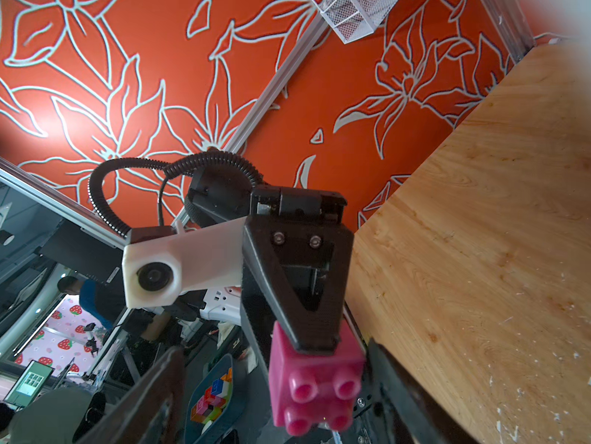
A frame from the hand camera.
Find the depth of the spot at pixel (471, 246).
around 49.1 cm
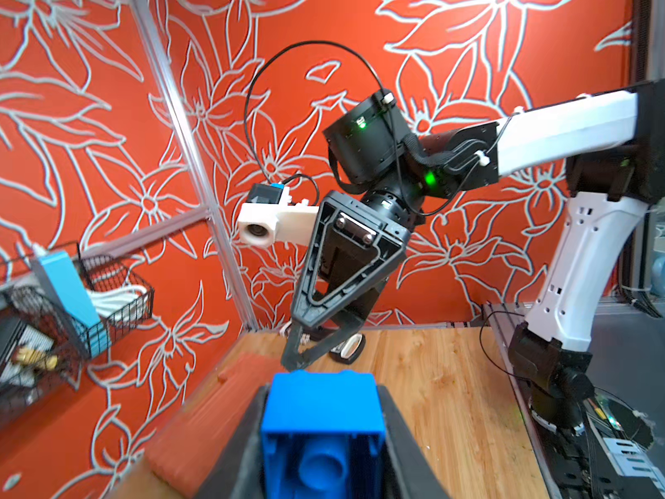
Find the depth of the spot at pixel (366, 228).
around 21.2 cm
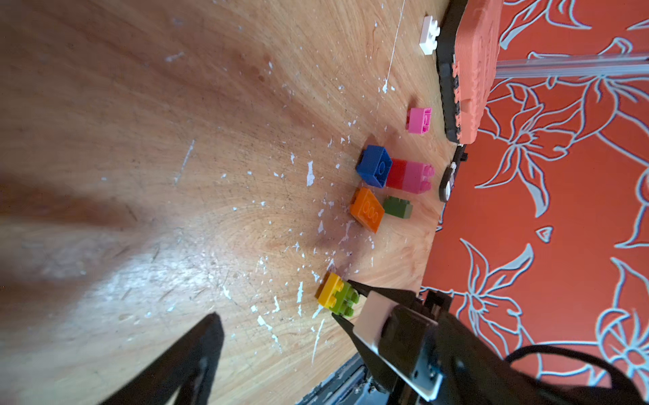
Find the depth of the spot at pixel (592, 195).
around 58.5 cm
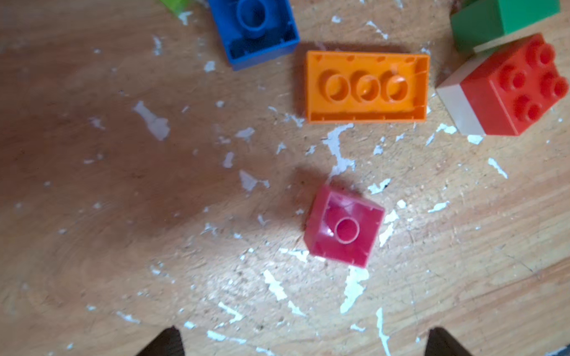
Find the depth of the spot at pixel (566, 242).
around 18.4 cm
